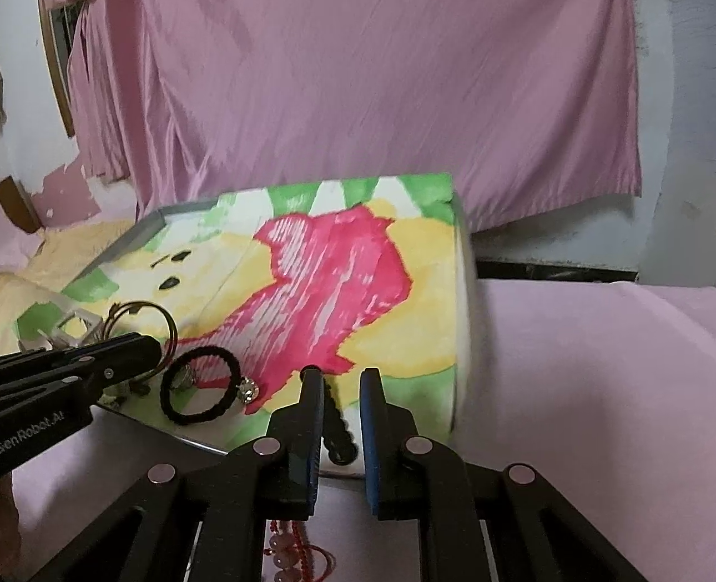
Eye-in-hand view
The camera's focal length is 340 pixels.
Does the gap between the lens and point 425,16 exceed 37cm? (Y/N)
Y
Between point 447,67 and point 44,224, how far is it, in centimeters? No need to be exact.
259cm
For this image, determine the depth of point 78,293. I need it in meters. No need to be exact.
0.26m
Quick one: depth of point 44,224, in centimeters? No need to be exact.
160cm
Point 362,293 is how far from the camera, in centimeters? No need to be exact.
24cm
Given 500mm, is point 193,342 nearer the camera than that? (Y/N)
Y
